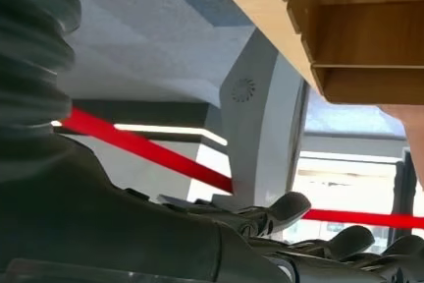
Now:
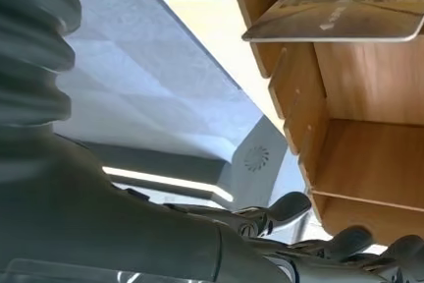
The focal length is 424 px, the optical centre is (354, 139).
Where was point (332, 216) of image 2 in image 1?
[332, 89]
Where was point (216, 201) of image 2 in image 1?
[207, 145]
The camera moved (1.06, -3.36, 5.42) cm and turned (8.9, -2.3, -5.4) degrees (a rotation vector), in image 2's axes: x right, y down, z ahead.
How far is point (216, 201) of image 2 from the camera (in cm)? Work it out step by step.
Match in image 1: (207, 145)
Lens distortion: small
Without the rotation = (207, 145) rotated by (-8.9, 2.3, 5.4) degrees = (221, 198)
Disparity in x = 221 - 216 = 5 px, too small to triangulate
Depth ≈ 342.7 cm
